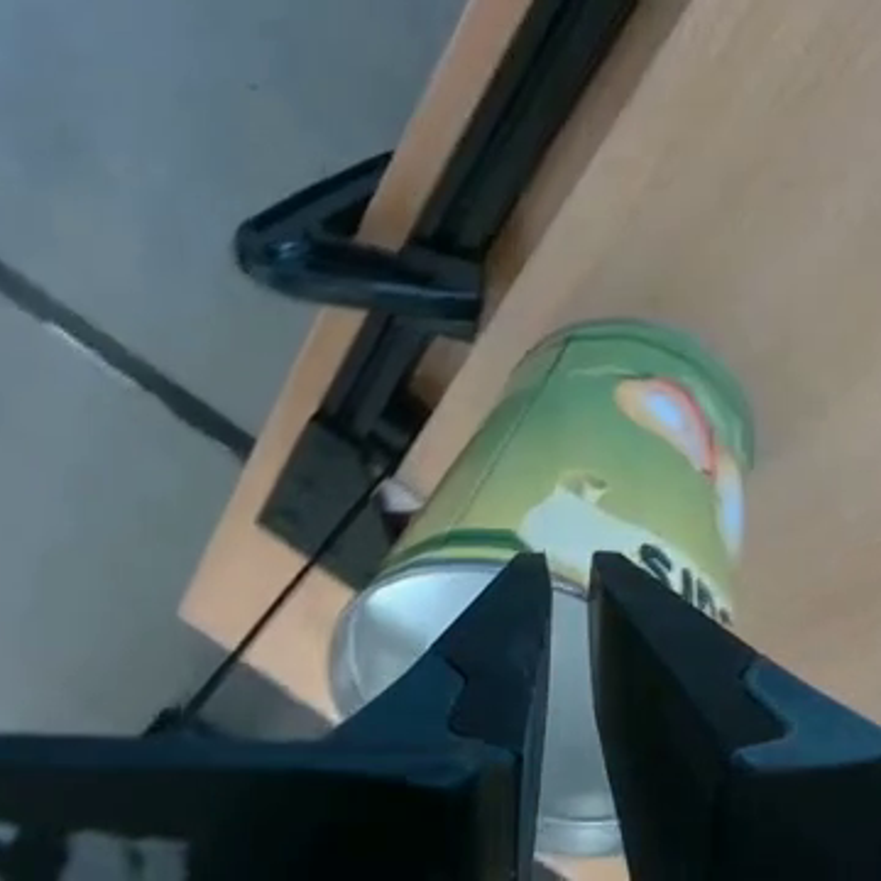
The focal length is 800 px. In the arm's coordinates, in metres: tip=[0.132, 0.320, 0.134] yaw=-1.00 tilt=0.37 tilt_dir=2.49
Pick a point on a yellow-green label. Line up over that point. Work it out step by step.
Yellow-green label: pixel (600, 466)
Spot straight below the gripper: (610, 487)
Gap right in the picture ~ -0.003 m
Gap up in the picture ~ 0.002 m
Picture right, in the arm's axes = (cos(yaw), sin(yaw)) = (cos(-1.00), sin(-1.00)) = (0.540, -0.841)
Picture up, in the arm's axes = (-sin(yaw), cos(yaw)) = (0.841, 0.540)
Move = gap right * picture right + gap up * picture up = -0.003 * (0.540, -0.841) + 0.002 * (0.841, 0.540) = (0.000, 0.004) m
Target = tip + move = (0.132, 0.320) + (0.000, 0.004) = (0.132, 0.324) m
Length of the move = sqrt(0.000**2 + 0.004**2) = 0.004 m
Already lined up (within 0.02 m)? 0.004 < 0.02, so yes
